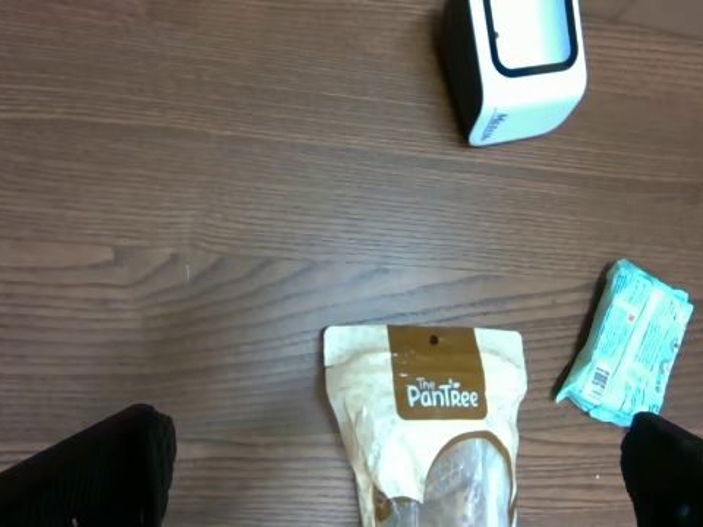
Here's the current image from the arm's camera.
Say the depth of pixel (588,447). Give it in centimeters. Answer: Estimated at 35.3 centimeters.
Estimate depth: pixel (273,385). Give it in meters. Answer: 0.327 meters or so.
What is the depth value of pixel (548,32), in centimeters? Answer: It's roughly 32.5 centimeters from the lens.
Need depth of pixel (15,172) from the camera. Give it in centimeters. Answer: That's 32.9 centimeters.
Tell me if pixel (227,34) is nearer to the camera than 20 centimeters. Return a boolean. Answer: False
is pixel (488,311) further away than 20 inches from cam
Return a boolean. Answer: False
